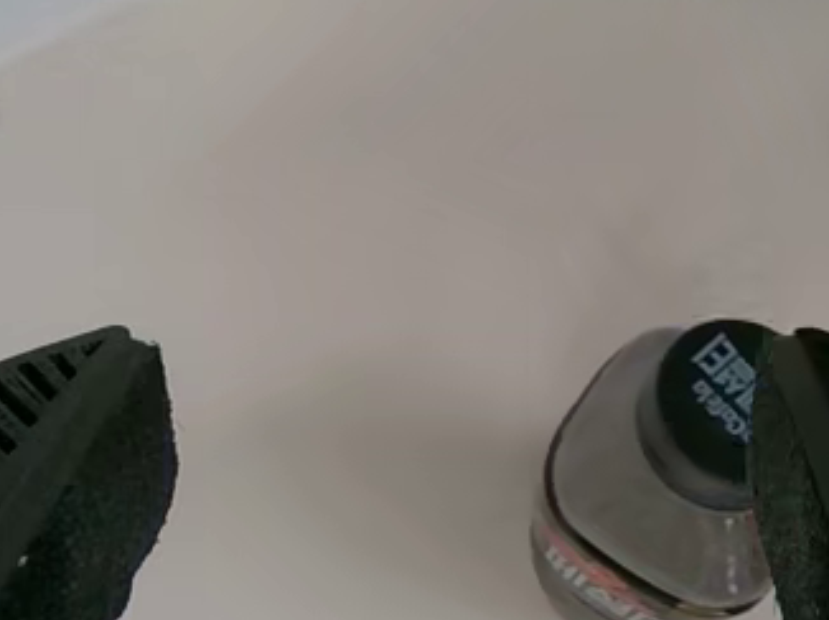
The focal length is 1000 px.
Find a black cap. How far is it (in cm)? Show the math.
Position in the image: (708, 372)
Opposite edges: (694, 459), (721, 320)
Size in pixels = sqrt((721 - 694)^2 + (459 - 320)^2) = 142 px
True size ≈ 3.2 cm
Depth = focal length * true size / size in pixels = 1000 * 3.2 / 142 = 22.5 cm
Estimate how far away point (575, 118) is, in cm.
44.4
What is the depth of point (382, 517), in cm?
36.0
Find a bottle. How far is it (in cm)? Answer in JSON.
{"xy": [644, 542], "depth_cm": 23.5}
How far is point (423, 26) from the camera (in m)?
0.460
